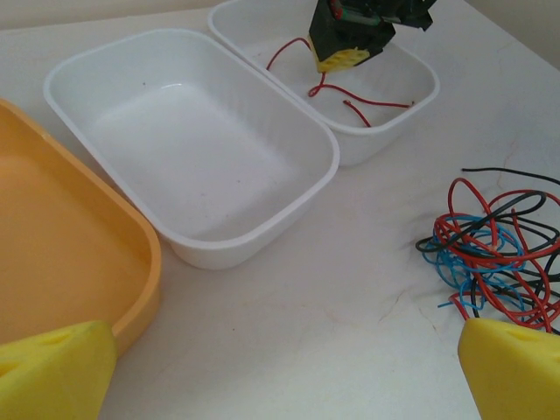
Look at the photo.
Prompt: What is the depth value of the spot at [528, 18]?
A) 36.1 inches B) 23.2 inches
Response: B

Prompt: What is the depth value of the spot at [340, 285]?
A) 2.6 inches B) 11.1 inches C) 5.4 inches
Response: B

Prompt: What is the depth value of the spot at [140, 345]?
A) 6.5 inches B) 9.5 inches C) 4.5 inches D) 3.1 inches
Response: B

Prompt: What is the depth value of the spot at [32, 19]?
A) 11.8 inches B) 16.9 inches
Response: B

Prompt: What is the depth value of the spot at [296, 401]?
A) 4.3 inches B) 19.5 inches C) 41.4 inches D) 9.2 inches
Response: D

